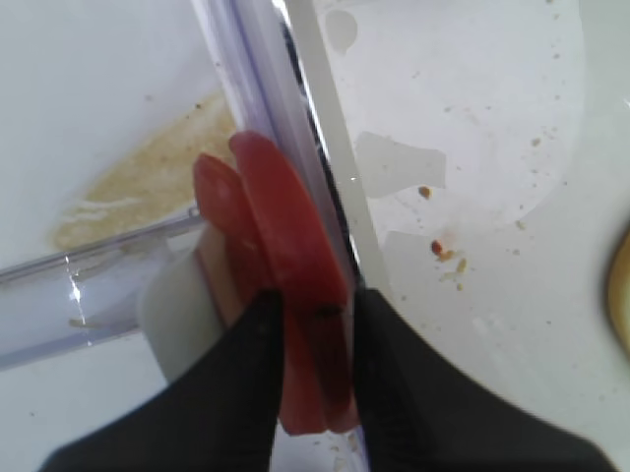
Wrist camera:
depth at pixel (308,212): 4.4 inches
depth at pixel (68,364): 6.9 inches
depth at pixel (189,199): 6.2 inches
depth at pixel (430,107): 5.9 inches
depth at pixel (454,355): 7.0 inches
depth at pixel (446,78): 5.8 inches
